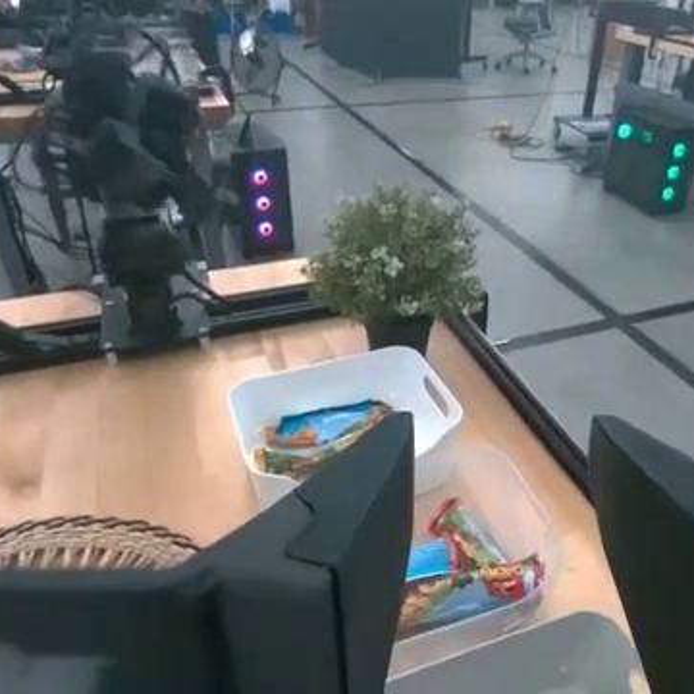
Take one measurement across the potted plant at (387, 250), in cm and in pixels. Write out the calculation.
True span: about 16.5 cm
Edge pixels: (341, 208), (456, 314)
Apparent span = sqrt((456 - 341)^2 + (314 - 208)^2) = 156 px
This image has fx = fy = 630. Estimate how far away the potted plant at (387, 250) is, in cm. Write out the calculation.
Distance = focal length * true span / apparent span = 630 * 16.5 / 156 = 66.6 cm
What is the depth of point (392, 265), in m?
0.625
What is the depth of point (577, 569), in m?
0.530
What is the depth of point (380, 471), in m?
0.080
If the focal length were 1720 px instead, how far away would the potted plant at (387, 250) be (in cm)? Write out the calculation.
Distance = focal length * true span / apparent span = 1720 * 16.5 / 156 = 181.9 cm
